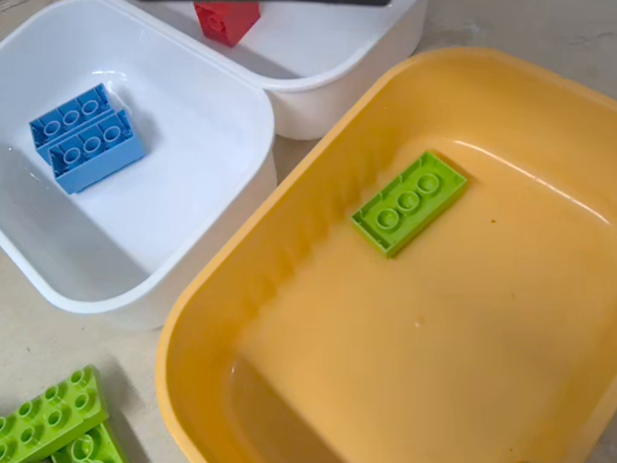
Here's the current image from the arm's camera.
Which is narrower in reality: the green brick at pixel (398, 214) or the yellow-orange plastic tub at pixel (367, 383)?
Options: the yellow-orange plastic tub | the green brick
the green brick
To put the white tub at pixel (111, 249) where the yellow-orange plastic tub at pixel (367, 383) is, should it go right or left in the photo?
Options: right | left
right
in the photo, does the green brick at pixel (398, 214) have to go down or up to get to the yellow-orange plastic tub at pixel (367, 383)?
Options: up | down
down
